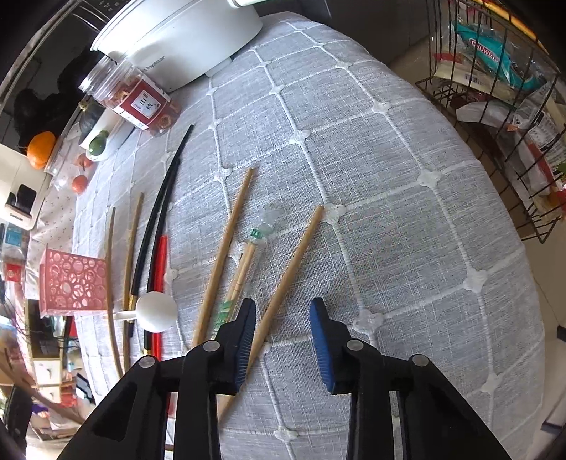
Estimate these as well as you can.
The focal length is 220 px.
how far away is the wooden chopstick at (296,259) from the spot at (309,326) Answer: 4.2 centimetres
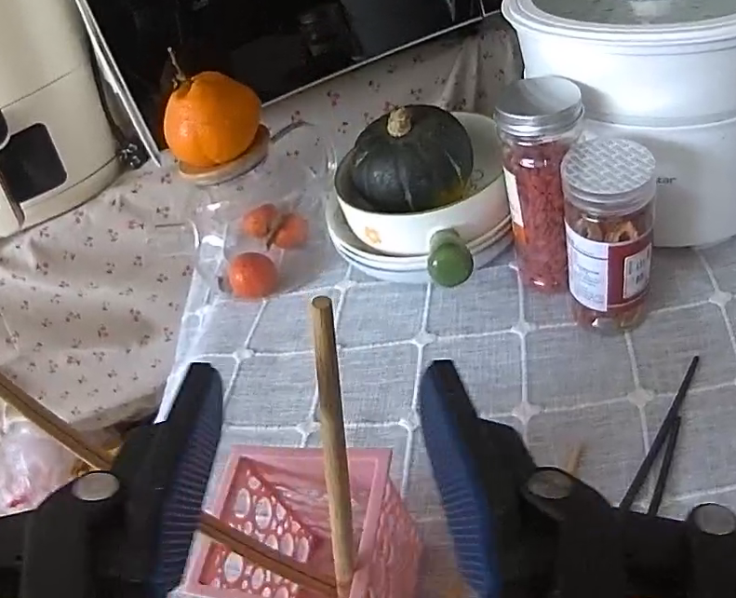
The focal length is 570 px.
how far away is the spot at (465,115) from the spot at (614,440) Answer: 30.1 centimetres
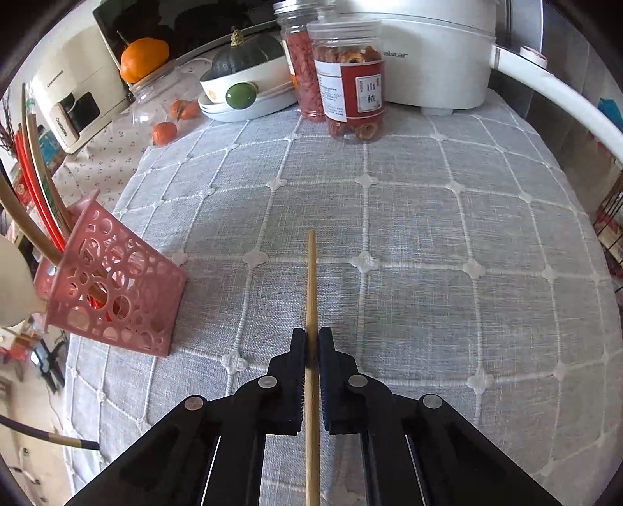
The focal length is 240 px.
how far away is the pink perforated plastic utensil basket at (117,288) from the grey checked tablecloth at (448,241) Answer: 20.5 centimetres
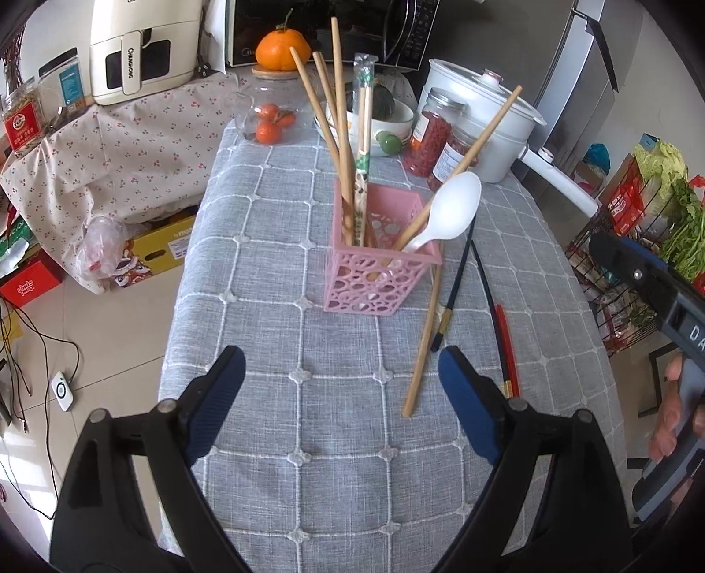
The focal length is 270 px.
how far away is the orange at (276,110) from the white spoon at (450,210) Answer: 34.6 centimetres
